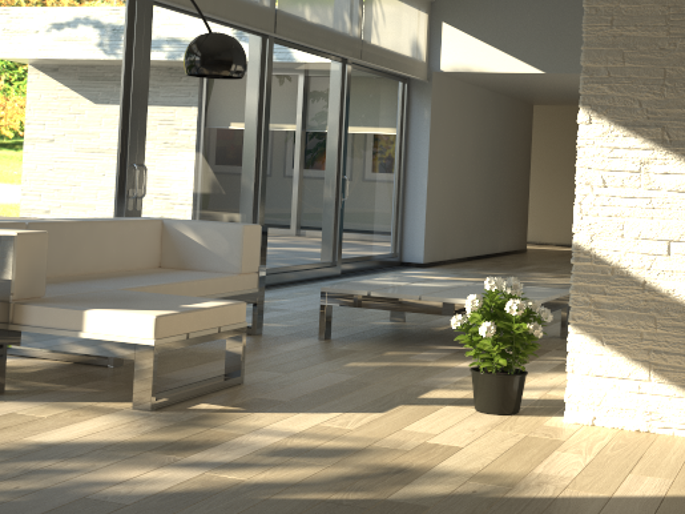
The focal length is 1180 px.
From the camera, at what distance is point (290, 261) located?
10498 mm

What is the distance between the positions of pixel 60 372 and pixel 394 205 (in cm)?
790

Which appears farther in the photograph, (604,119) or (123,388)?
(123,388)

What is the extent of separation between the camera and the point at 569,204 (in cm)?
1980

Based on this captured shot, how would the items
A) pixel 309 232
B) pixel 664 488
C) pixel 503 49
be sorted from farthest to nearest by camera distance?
pixel 503 49 > pixel 309 232 > pixel 664 488

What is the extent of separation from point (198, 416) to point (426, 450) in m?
0.95

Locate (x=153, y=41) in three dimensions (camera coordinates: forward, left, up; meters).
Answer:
(8.01, 1.29, 1.46)

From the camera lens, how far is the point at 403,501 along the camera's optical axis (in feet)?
11.6

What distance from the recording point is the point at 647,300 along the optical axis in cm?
468

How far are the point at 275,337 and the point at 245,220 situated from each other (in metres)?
2.63

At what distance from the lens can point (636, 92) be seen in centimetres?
464

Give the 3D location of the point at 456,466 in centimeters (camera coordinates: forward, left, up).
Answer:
(400, -38, -70)

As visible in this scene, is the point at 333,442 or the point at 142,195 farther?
the point at 142,195

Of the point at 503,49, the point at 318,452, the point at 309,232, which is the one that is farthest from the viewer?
the point at 503,49

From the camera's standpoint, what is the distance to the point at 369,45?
11.4m

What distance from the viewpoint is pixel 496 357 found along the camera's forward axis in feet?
16.1

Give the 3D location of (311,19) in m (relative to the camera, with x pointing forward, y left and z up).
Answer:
(10.15, 0.27, 2.06)

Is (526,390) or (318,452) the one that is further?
(526,390)

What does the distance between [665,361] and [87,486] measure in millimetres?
2306

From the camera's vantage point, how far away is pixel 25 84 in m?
6.82

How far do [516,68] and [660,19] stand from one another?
8.17 metres

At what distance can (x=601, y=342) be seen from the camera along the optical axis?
4.75m

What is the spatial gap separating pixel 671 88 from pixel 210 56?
1966 mm
